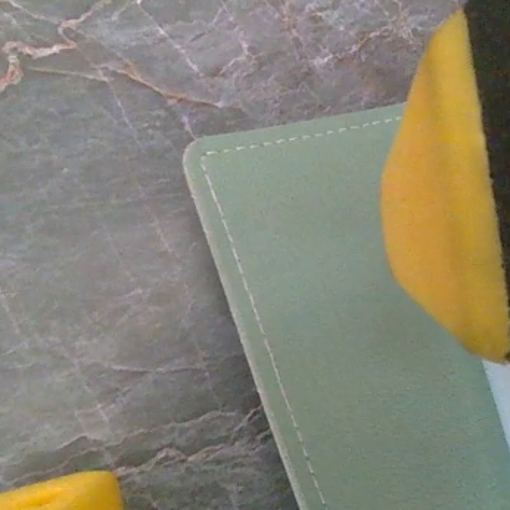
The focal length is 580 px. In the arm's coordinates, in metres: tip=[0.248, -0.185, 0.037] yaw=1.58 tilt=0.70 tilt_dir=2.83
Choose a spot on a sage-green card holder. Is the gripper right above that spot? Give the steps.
Sage-green card holder: pixel (382, 414)
Going straight down, the gripper lands at: (307, 467)
Gap right in the picture ≈ 0.016 m
Gap up in the picture ≈ 0.010 m
Picture right, in the arm's axes = (cos(yaw), sin(yaw)) = (cos(1.58), sin(1.58)) = (-0.009, 1.000)
Picture up, in the arm's axes = (-sin(yaw), cos(yaw)) = (-1.000, -0.009)
Move = gap right × picture right + gap up × picture up = 0.016 × (-0.009, 1.000) + 0.010 × (-1.000, -0.009) = (-0.010, 0.016) m
New position = tip + move = (0.248, -0.185) + (-0.010, 0.016) = (0.238, -0.169) m
Length of the move = √((-0.010)² + 0.016²) = 0.019 m
Lined up (within 0.02 m)? 0.019 < 0.02, so yes
